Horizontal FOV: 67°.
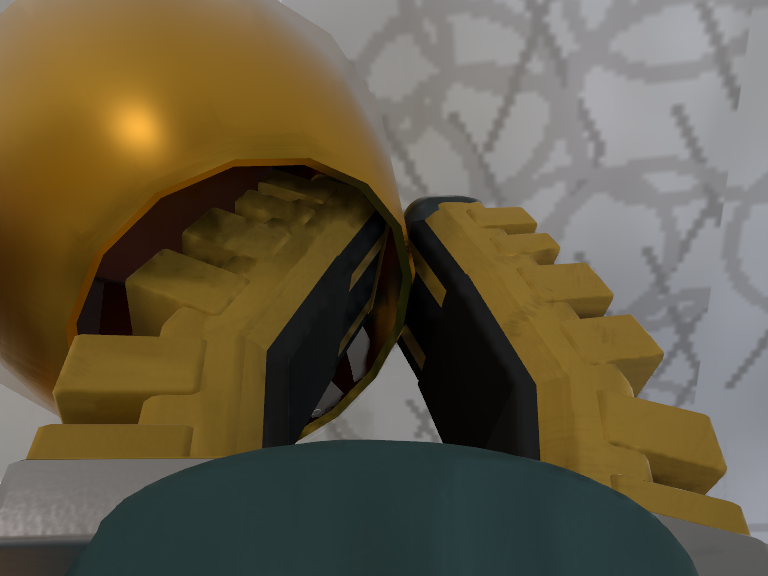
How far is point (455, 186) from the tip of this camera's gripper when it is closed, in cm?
13.6

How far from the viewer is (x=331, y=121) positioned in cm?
9.4

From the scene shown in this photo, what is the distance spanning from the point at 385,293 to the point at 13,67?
0.076 meters

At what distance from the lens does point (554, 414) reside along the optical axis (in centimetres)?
7.6

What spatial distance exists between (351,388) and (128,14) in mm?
75

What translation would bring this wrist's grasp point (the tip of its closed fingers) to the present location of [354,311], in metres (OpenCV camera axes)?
(-0.007, 0.007, -0.006)

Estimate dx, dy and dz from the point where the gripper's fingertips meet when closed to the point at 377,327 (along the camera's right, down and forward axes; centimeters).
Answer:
(-0.2, 1.0, 0.2)

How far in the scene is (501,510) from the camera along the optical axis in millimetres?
43

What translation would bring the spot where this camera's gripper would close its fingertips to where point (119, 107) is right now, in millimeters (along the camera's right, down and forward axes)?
(-38, -23, -38)

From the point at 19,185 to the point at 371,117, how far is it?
0.209 feet

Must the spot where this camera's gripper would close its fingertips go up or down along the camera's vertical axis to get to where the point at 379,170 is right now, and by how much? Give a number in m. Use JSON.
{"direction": "up", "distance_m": 0.018}

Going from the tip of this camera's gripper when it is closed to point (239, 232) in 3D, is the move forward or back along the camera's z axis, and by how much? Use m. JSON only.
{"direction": "back", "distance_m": 0.026}

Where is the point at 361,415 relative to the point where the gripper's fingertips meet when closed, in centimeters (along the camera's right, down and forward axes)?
(-1.3, 7.0, 18.9)

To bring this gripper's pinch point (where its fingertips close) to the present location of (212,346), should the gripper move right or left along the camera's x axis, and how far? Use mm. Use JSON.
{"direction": "left", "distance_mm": 23}

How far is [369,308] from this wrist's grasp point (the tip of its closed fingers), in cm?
1.2

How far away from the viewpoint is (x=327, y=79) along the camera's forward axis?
10.4 centimetres

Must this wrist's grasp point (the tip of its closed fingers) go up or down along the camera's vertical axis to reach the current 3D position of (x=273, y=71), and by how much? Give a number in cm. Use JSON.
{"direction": "up", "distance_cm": 3.3}

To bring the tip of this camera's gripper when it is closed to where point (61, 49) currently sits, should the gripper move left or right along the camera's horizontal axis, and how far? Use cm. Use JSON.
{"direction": "left", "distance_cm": 4.9}

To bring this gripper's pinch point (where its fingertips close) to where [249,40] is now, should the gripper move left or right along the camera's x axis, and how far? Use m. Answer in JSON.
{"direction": "left", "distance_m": 0.023}

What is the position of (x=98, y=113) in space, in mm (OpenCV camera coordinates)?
(-40, -24, 80)
